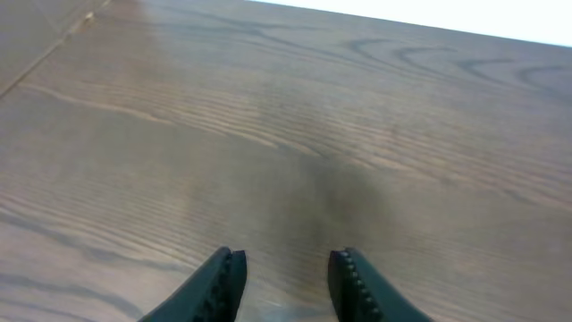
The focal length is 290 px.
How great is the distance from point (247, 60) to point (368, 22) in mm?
253

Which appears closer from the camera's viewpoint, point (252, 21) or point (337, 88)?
point (337, 88)

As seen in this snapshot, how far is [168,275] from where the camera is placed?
31.9 centimetres

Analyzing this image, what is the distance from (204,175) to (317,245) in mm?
172

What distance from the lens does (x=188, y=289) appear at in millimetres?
65

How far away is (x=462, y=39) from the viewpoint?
534 mm

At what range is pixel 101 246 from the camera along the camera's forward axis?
336 millimetres

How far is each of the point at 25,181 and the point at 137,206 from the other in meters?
0.164

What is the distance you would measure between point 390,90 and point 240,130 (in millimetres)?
246

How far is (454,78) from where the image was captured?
48.0 centimetres

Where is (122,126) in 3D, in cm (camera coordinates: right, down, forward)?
(-24.6, -5.2, 43.0)

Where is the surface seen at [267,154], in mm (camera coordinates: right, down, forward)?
(-29, -10, 402)

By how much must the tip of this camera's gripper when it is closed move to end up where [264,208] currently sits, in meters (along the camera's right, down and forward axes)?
(-0.028, 0.025, 0.265)

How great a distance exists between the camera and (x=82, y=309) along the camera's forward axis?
0.988 feet

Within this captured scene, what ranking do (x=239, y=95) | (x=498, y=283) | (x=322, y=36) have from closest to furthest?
(x=498, y=283)
(x=239, y=95)
(x=322, y=36)

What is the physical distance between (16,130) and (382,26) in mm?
635

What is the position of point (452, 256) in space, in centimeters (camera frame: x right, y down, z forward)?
(18.7, 10.8, 32.8)

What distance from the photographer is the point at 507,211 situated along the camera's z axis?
35.5 cm

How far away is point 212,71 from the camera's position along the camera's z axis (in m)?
0.493

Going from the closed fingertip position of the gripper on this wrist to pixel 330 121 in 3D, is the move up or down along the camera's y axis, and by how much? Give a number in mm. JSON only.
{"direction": "up", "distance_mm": 93}

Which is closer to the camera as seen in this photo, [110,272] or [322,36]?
[110,272]

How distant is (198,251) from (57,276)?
0.156m

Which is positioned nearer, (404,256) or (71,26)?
(404,256)

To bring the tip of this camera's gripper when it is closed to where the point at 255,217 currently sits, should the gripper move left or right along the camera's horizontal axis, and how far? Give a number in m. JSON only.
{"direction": "left", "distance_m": 0.039}

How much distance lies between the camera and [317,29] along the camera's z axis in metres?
0.552

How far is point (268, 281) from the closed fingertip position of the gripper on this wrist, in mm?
241

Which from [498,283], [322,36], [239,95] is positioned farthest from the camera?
[322,36]
